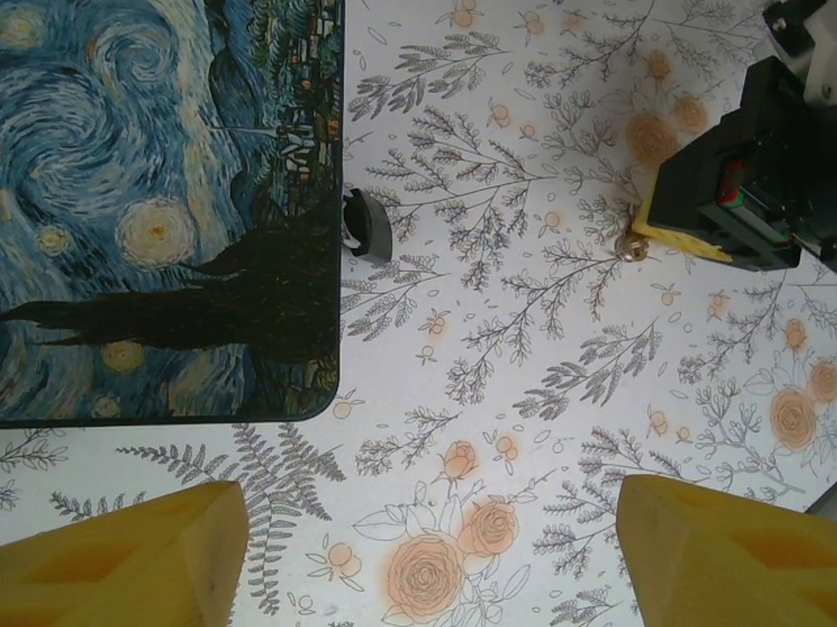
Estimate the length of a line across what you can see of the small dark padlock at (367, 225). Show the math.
True size ≈ 3.2 cm
Edges: (367, 193), (367, 259)
Apparent size = 259 - 193 = 66 px
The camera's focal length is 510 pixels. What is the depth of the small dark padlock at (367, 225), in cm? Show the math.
Depth = focal length · true size / apparent size = 510 · 3.2 / 66 = 24.7 cm
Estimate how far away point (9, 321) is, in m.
0.148
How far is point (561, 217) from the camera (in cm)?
29.8
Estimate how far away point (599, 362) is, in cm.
29.2
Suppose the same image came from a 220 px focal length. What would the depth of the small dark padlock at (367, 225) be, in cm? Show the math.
Depth = focal length · true size / apparent size = 220 · 3.2 / 66 = 10.7 cm
